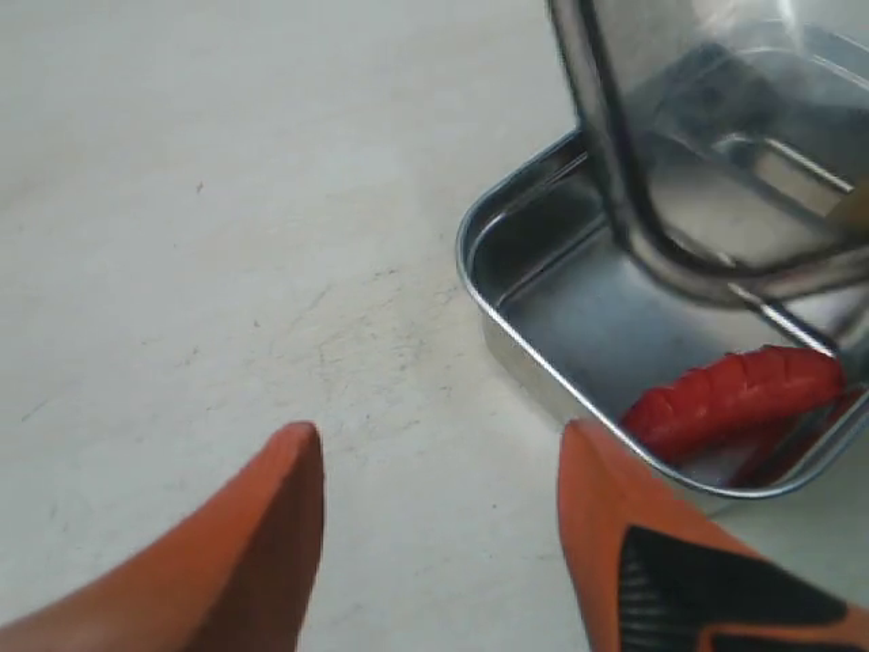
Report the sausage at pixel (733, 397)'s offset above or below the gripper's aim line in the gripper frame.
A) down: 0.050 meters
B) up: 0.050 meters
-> A
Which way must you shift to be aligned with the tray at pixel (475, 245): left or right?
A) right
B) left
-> A
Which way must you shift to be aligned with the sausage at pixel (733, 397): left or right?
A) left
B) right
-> B
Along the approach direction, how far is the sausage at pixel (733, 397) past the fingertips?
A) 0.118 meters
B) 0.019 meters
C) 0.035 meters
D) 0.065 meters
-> A
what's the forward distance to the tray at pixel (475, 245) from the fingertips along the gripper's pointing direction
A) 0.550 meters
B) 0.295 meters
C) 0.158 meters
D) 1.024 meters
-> C
